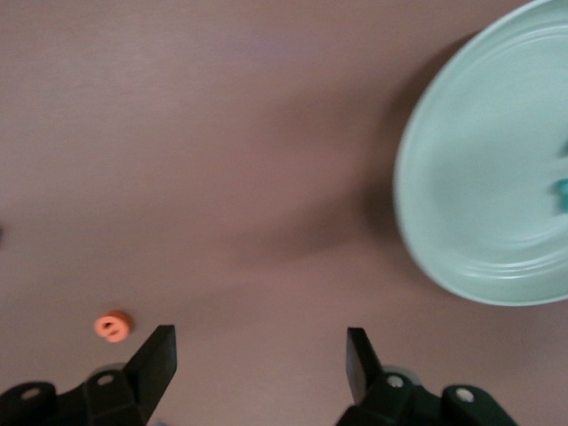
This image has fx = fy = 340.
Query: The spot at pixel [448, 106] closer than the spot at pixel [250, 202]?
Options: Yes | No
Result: Yes
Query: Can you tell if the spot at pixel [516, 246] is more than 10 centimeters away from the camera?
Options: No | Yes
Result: Yes
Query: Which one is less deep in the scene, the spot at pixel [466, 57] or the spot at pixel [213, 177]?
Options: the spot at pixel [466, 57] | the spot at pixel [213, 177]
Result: the spot at pixel [466, 57]
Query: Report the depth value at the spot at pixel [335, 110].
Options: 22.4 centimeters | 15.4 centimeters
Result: 22.4 centimeters
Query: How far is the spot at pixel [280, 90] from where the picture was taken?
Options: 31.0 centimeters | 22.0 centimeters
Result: 22.0 centimeters
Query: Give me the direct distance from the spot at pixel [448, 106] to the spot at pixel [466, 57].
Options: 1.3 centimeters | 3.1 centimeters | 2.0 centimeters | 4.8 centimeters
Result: 3.1 centimeters
